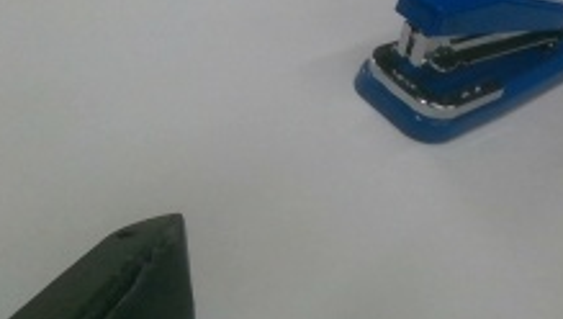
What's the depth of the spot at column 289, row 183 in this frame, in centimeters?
21.7cm.

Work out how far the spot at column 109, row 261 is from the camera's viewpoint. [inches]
3.2in.

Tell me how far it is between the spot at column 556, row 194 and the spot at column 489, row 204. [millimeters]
34mm.

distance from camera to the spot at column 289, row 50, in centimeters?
28.4cm.

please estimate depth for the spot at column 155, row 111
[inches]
9.5in.

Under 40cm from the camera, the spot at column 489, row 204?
Yes.

